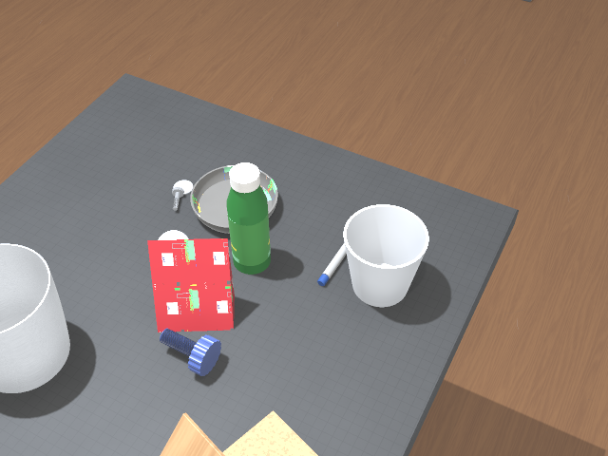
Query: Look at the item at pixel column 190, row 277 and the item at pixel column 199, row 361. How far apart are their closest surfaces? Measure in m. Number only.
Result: 0.016
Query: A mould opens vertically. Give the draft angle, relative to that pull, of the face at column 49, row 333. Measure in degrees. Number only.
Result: 3
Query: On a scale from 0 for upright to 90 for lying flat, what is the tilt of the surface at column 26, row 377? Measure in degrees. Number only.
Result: 6
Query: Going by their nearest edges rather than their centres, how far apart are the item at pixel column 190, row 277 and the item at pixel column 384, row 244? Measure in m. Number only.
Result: 0.116
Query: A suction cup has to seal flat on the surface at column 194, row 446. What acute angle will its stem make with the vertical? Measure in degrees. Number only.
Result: 50
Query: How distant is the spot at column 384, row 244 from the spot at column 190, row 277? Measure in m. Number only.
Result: 0.214
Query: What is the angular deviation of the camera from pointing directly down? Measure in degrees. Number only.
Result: 42
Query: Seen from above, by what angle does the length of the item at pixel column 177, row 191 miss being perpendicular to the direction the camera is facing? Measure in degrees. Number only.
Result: 89
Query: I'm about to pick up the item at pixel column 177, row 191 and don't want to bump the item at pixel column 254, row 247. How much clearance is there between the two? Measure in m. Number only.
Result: 0.095
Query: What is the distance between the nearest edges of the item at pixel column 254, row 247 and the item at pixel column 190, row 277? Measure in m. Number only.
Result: 0.032
